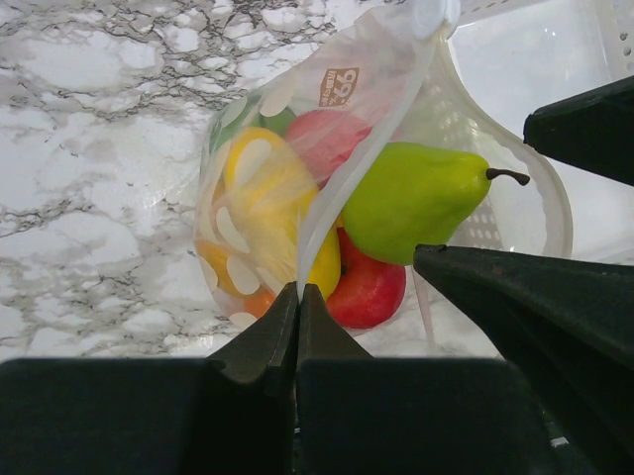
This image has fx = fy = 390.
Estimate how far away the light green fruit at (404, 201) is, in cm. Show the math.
Physical size ~ 7.7 cm
Edges: (353, 240), (471, 153)
Size in the image = sqrt((471 - 353)**2 + (240 - 153)**2) = 147 px
Depth = focal length * physical size / size in the image = 390 * 7.7 / 147 = 20.4 cm
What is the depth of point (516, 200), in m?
0.39
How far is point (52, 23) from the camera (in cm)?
33.6
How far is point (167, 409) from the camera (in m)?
0.03
